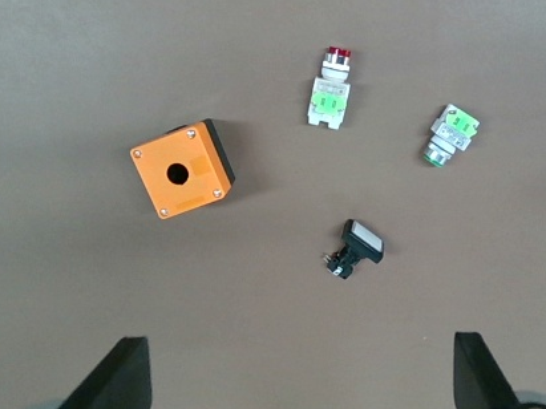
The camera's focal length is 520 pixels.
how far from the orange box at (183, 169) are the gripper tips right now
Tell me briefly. Measured from the fingertips, the orange box at (183, 169) is 38.7 centimetres away.
